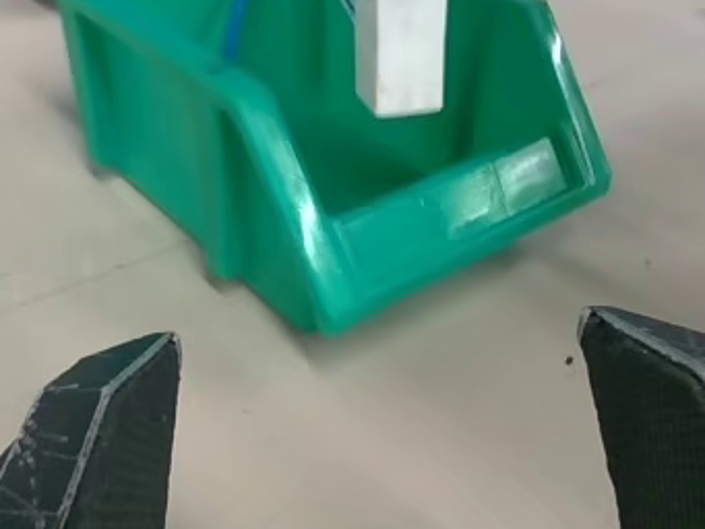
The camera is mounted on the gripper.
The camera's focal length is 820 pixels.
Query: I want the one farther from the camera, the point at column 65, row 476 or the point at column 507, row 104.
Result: the point at column 507, row 104
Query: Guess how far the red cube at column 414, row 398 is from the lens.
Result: not in frame
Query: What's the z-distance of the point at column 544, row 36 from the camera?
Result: around 26.3 centimeters
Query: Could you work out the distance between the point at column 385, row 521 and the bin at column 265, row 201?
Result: around 9.5 centimeters
